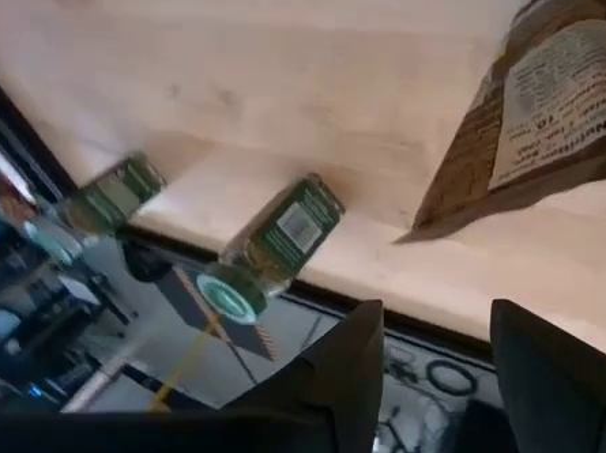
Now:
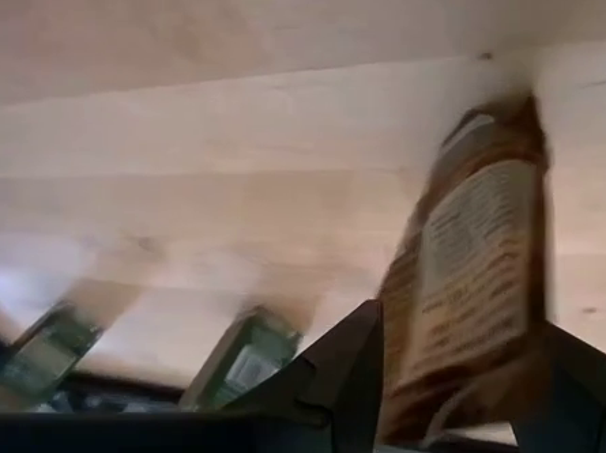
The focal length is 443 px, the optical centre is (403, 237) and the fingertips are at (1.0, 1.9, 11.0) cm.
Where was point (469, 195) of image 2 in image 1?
[553, 48]
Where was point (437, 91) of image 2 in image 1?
out of view
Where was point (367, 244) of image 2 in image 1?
[423, 117]
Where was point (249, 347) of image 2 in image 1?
[299, 204]
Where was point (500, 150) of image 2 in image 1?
[582, 13]
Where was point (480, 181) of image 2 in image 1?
[564, 37]
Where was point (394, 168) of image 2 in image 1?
[471, 36]
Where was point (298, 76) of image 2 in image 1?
out of view
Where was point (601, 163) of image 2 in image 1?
out of view
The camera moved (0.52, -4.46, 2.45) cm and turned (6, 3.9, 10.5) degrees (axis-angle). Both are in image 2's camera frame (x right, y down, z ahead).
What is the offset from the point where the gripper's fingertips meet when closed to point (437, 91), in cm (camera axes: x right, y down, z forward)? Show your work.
Match in image 1: out of view, so can't triangulate
Depth ~ 16.3 cm
Right of the camera = (x - centre x) * depth / focal length = (437 - 403) * 16.3 / 443 = 1.3 cm
Down from the camera = (y - centre y) * depth / focal length = (91 - 237) * 16.3 / 443 = -5.4 cm
Offset = (right, down, depth) - fingertips = (1.3, -5.4, 16.3) - (1.0, 1.9, 11.0) = (0.3, -7.3, 5.3) cm
Between the fingers? no
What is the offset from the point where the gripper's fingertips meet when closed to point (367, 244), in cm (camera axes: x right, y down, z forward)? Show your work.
Match in image 1: (423, 117)
Lens distortion: small
Without the rotation = (423, 117) rotated by (-6, -3.9, -10.5) degrees = (375, 166)
Parallax in y = 166 - 244 = -78 px
Pixels from centre = 166 - 237 = -71 px
Depth = (focal length * move down - pixels from centre * move ahead) / parallax = (443 * (-4.46) - (-71) * 2.45) / (-78) = (-1975.78 - (-173.95)) / (-78) = -1801.83 / (-78) = 23.1 cm
Right of the camera = (x - centre x) * depth / focal length = (367 - 403) * 23.1 / 443 = -1.9 cm
Down from the camera = (y - centre y) * depth / focal length = (244 - 237) * 23.1 / 443 = 0.4 cm
Offset = (right, down, depth) - fingertips = (-1.9, 0.4, 23.1) - (1.0, 1.9, 11.0) = (-2.9, -1.5, 12.1) cm
Between the fingers? no
